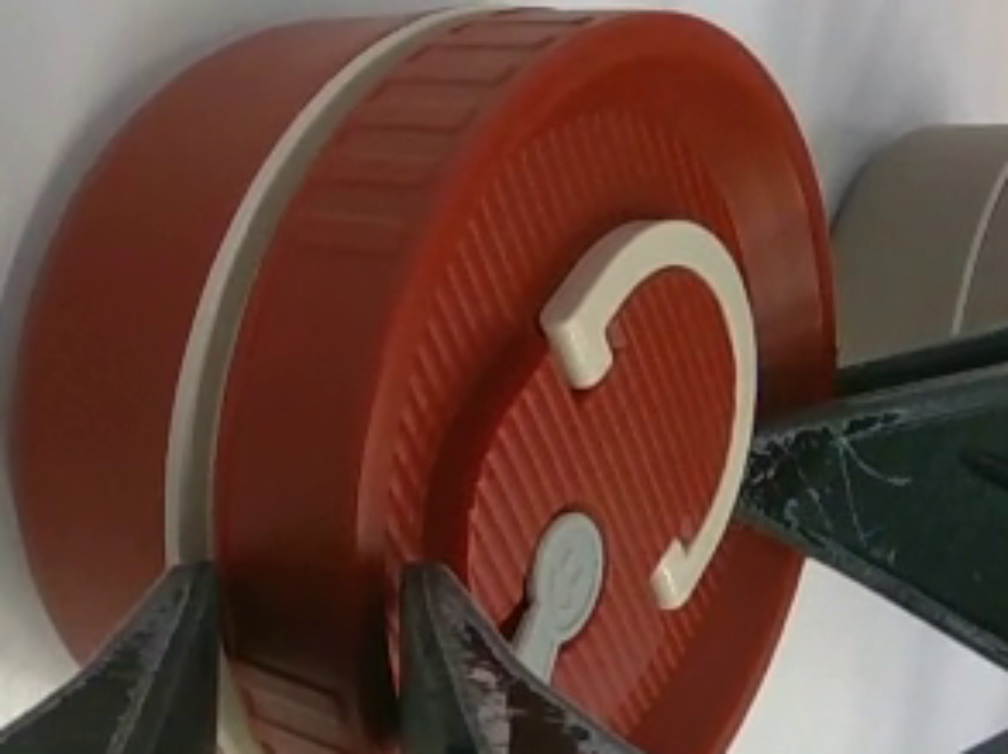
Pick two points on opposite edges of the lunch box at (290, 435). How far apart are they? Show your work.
Physical size: about 10.0 cm
Endpoints: (8, 435), (731, 435)
Apparent size = 731 - 8 = 723 px
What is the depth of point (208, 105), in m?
0.17
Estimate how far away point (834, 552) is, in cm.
20.0
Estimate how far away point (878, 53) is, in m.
0.37
